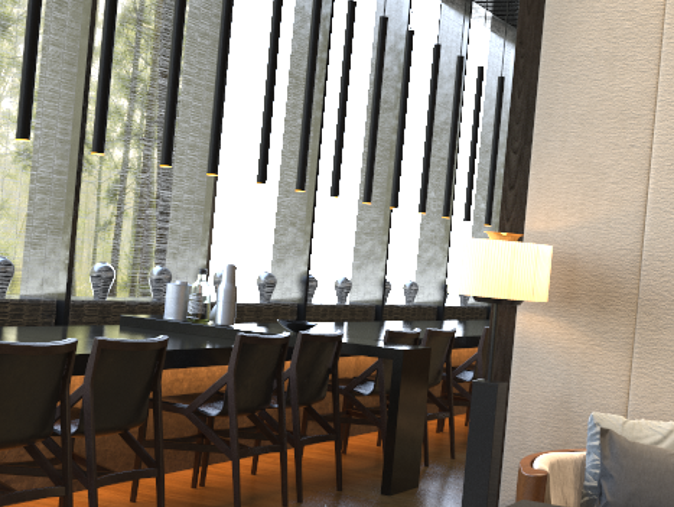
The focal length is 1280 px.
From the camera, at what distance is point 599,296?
4.86m

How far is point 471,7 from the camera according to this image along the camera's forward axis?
1311 cm

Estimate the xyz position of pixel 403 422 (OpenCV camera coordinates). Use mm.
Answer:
(348, 881, 6640)

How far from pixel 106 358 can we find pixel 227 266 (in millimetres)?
2364

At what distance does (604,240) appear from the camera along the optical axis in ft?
15.9

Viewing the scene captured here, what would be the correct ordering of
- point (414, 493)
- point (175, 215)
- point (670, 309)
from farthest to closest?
point (175, 215), point (414, 493), point (670, 309)

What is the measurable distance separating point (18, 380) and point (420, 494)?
9.27ft

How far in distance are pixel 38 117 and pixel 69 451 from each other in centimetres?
365

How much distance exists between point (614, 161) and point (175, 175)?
176 inches

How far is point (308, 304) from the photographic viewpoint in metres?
10.6

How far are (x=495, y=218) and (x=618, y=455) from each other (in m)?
10.3

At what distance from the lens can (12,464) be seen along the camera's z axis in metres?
5.07

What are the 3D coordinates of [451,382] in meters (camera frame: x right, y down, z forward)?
(0.72, 0.81, 8.04)

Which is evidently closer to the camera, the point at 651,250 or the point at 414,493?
the point at 651,250

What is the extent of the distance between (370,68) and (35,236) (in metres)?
5.07

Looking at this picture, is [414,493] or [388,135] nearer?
[414,493]

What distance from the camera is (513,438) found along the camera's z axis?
4.99 metres

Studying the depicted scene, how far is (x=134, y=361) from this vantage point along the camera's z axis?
5.02m

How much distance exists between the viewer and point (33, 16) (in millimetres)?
5570

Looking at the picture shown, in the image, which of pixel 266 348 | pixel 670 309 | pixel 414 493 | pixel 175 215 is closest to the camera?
pixel 670 309

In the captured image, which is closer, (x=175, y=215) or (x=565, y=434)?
(x=565, y=434)

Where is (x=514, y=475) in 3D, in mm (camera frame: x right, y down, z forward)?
(699, 875, 4981)

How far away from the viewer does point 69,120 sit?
7754 millimetres
